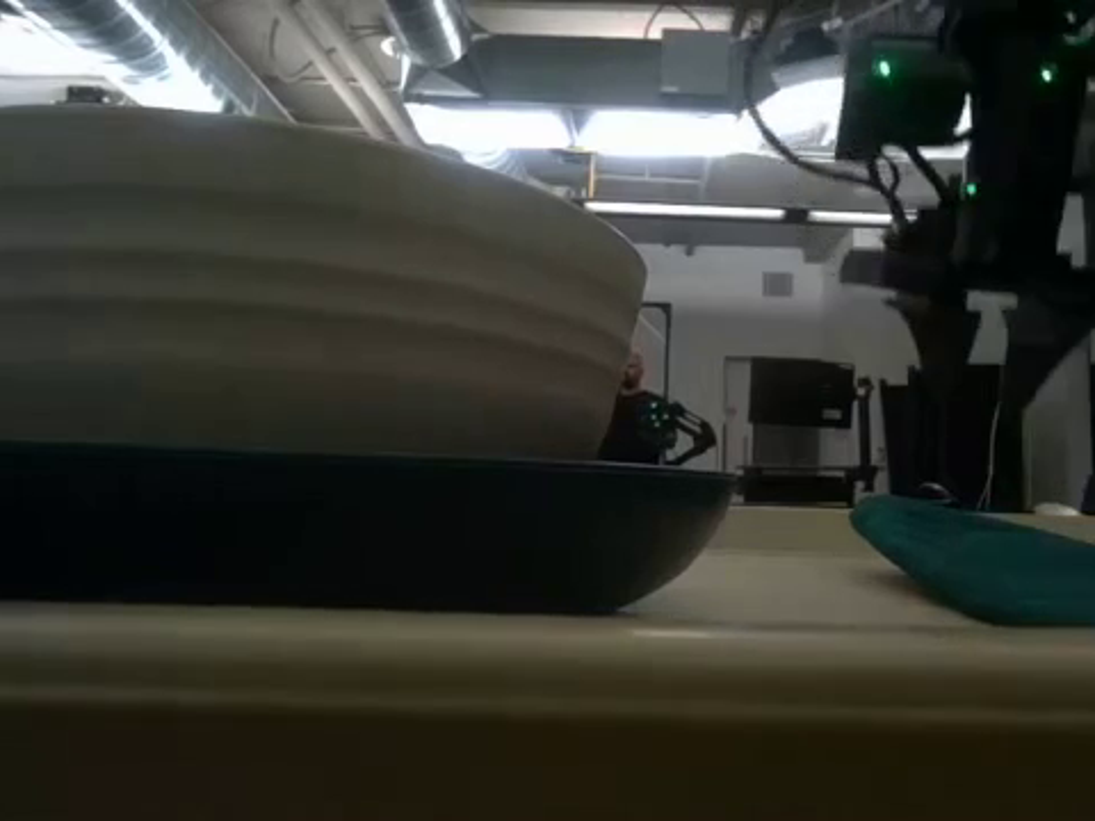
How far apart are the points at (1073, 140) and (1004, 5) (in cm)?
7.9
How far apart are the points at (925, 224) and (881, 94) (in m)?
0.09
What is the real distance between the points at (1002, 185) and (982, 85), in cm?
6.1
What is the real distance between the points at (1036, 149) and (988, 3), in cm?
8.0
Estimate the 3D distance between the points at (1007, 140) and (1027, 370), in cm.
13.6
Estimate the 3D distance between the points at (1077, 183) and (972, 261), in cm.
6.6
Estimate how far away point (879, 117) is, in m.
0.41
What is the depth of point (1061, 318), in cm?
43.3
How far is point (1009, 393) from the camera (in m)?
0.46
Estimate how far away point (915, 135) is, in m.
0.41
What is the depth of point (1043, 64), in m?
0.39
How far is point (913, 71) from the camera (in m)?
0.40
